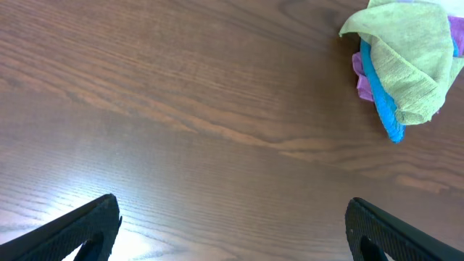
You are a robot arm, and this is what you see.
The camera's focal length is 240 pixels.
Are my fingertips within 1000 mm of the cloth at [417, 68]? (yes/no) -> Yes
